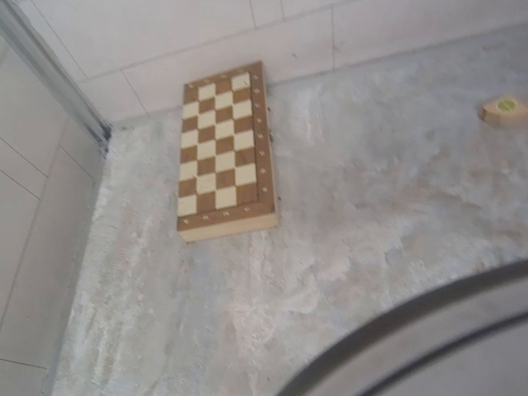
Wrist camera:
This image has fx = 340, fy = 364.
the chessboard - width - 12.1 cm
